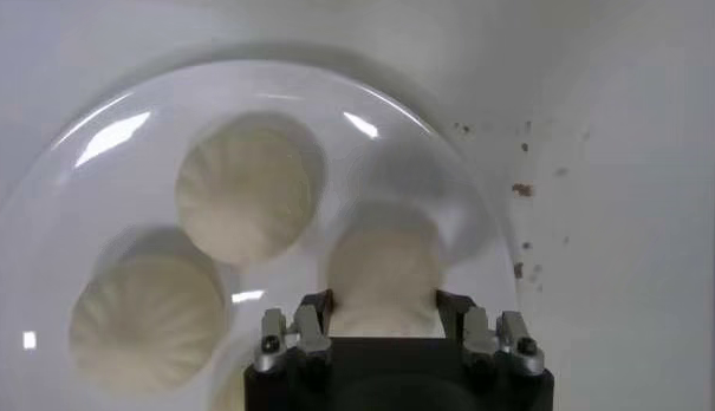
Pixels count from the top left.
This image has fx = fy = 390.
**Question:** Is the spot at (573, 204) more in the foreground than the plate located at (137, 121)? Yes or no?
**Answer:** no

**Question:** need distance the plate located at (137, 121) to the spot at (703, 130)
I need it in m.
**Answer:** 0.383

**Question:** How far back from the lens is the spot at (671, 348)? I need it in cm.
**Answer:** 27.2

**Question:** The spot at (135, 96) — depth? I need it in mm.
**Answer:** 226

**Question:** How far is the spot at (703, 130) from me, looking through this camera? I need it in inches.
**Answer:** 10.7

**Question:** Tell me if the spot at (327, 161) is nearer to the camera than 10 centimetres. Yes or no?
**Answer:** no

